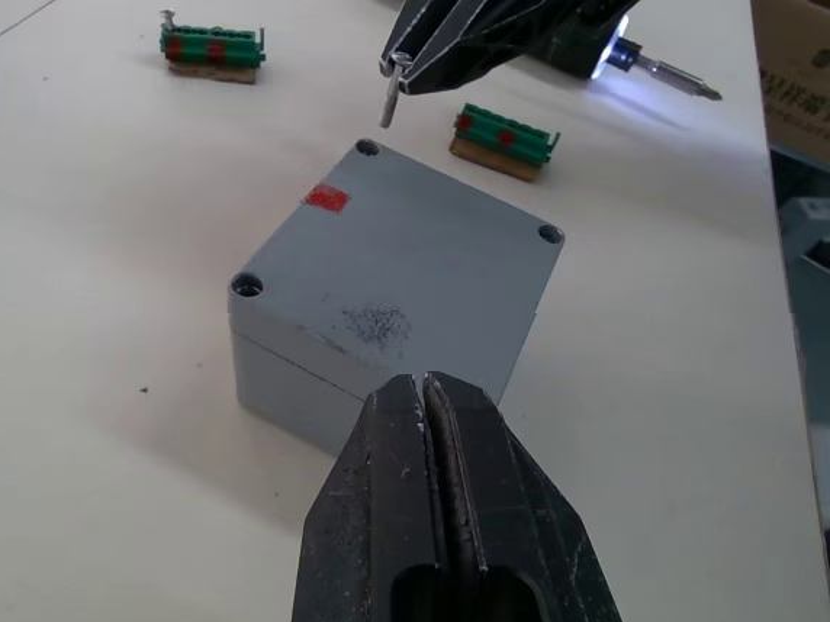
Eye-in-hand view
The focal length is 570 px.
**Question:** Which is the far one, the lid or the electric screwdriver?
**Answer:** electric screwdriver

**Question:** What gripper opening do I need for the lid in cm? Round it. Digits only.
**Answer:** 7

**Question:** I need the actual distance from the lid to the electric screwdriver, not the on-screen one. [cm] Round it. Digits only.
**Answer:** 27

